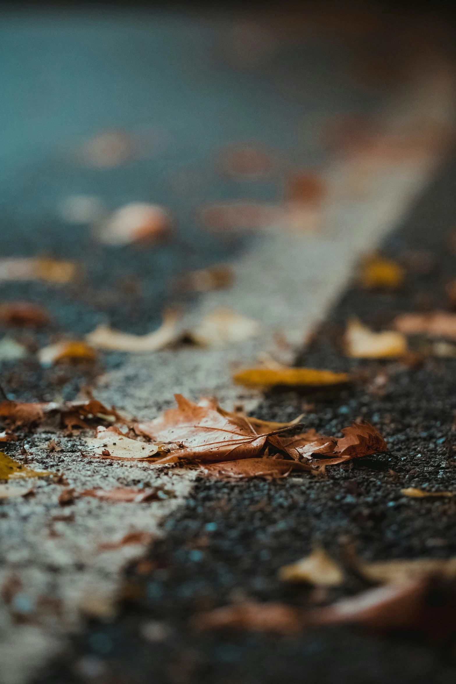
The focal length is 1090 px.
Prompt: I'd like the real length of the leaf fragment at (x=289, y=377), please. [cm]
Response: 6.5

